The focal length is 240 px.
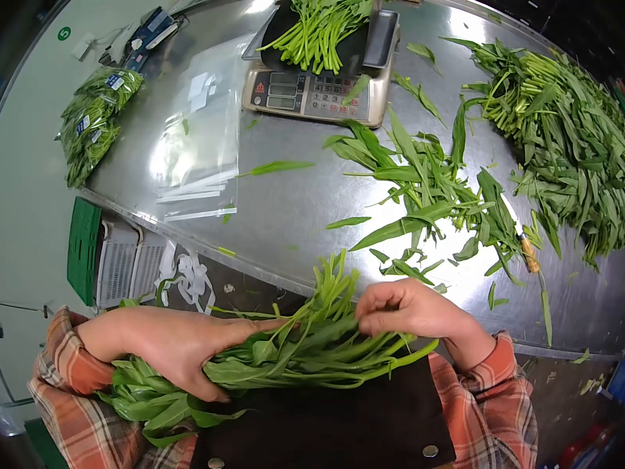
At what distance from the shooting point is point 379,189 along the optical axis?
0.457m

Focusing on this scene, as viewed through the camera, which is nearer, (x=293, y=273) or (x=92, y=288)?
(x=293, y=273)

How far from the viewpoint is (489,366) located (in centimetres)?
20.3

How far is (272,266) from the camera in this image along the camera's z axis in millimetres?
495

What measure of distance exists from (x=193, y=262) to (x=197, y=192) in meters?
1.003

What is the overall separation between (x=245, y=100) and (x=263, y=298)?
3.243ft

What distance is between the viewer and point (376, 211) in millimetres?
456

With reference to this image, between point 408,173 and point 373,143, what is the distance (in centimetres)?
9.5

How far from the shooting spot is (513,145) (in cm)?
38.8

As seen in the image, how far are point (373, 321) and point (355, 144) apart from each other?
0.367 m

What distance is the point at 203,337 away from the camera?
0.538 ft

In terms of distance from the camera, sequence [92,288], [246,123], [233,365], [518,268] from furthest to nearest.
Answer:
[92,288] → [246,123] → [518,268] → [233,365]

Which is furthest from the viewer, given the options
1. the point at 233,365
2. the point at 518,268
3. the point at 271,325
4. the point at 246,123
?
the point at 246,123

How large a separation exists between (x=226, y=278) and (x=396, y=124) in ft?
3.897

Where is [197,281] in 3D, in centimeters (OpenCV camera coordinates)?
(-72.1, 29.4, 136.5)

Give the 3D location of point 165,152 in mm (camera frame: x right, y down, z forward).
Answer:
(-437, -243, 586)

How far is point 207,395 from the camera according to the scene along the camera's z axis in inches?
6.04

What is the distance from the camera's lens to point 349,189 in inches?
18.53

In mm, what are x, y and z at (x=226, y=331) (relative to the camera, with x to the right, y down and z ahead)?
(-70, 79, 177)

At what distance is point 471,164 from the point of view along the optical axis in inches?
16.35

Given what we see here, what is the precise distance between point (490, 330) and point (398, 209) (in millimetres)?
334

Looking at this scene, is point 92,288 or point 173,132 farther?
point 92,288

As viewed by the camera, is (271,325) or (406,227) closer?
(271,325)
